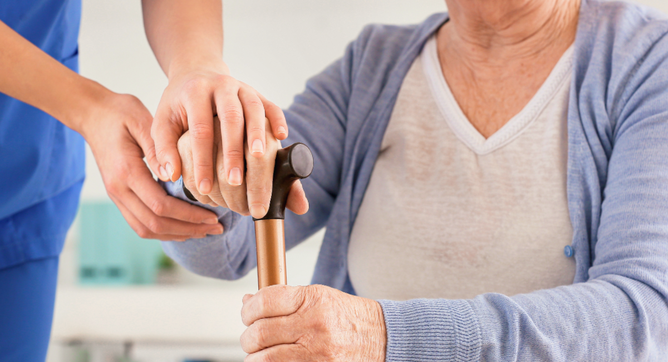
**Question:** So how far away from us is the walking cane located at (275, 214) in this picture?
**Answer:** 701 millimetres

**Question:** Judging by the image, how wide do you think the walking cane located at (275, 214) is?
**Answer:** 103 millimetres

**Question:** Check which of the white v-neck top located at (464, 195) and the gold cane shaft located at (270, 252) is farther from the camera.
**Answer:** The white v-neck top

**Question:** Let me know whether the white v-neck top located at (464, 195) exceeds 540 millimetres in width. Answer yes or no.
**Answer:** No

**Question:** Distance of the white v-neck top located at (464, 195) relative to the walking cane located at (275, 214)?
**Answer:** 358 millimetres

